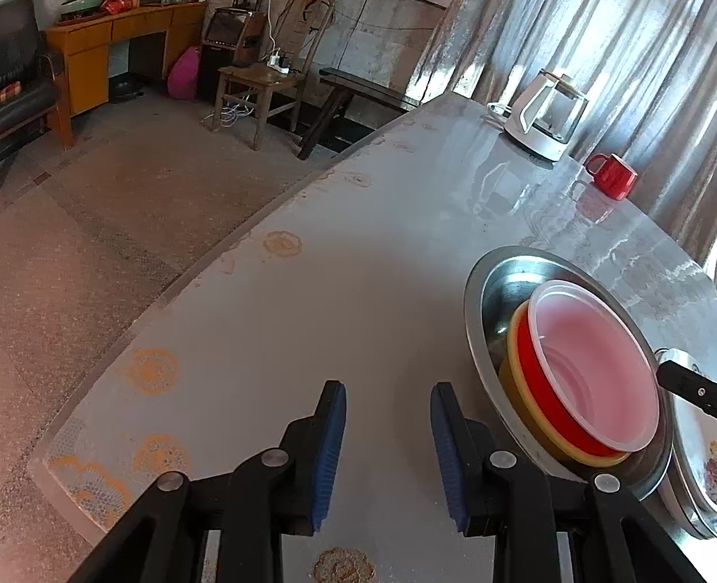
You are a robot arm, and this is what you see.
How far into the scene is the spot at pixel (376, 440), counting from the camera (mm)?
Approximately 162 millimetres.
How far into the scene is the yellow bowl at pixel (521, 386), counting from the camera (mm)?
Approximately 139 millimetres.
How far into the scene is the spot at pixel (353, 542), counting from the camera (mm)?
Approximately 125 millimetres.
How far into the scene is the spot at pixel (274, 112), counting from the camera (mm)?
Approximately 1915 millimetres.
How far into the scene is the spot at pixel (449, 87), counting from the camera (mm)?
Approximately 1664 millimetres.
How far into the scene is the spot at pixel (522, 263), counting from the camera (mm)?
Approximately 207 millimetres.
